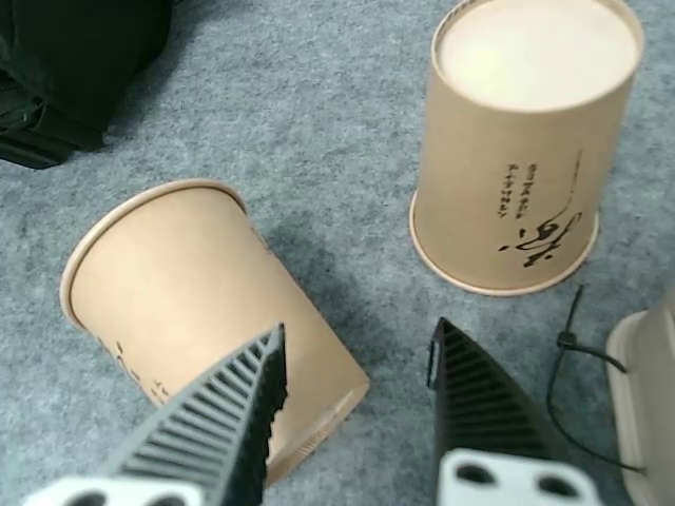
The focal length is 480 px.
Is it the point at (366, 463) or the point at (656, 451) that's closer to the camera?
point at (656, 451)

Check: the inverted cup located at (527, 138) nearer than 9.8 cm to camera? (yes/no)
No

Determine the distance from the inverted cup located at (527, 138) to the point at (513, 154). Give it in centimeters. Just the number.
0.7

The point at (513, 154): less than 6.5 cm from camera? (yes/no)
No

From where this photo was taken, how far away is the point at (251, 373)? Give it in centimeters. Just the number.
10.8

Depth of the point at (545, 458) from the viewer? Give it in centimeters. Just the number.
7.7

